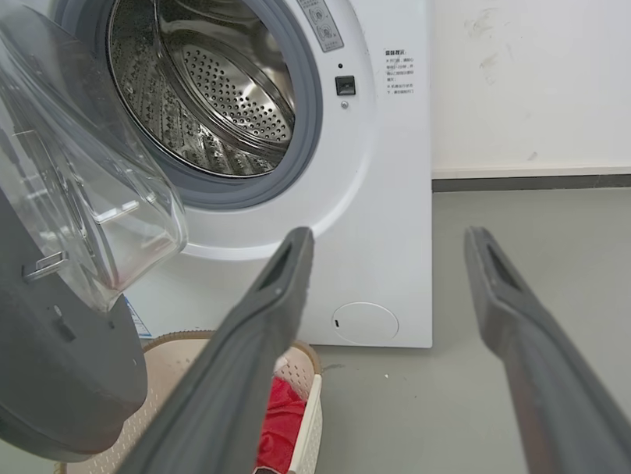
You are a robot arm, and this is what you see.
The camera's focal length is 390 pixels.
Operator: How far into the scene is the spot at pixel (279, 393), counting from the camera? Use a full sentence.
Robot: The distance from the camera to the spot at pixel (279, 393) is 24.0 inches.
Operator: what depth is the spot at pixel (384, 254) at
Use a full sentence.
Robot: From the viewpoint of this photo, the spot at pixel (384, 254) is 22.0 inches away.
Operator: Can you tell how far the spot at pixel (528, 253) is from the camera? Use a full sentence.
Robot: The spot at pixel (528, 253) appears at a camera distance of 33.6 inches.
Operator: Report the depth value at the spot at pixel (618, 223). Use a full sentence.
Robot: Seen from the camera, the spot at pixel (618, 223) lies at a depth of 34.2 inches.
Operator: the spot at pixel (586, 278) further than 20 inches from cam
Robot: yes
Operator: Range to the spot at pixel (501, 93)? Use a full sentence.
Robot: Looking through the camera, the spot at pixel (501, 93) is about 36.6 inches away.
